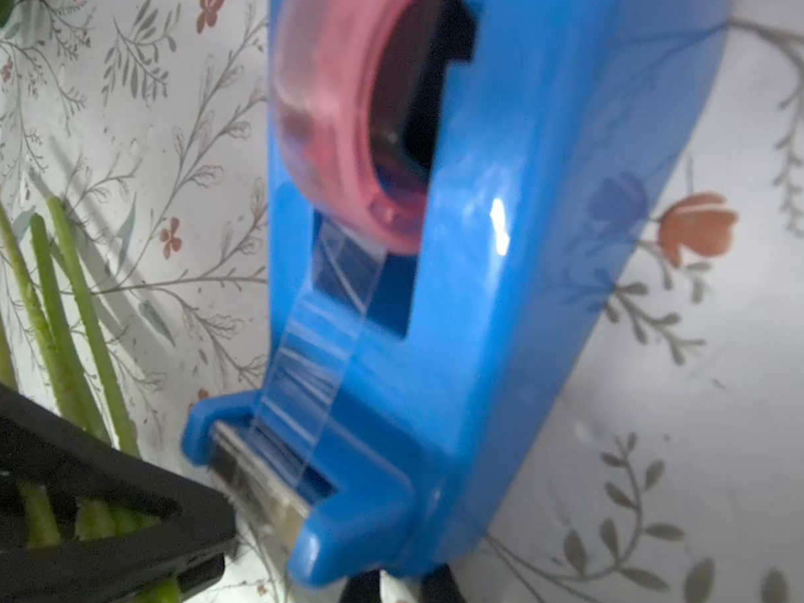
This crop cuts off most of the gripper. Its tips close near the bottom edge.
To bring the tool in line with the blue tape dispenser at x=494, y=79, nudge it right.
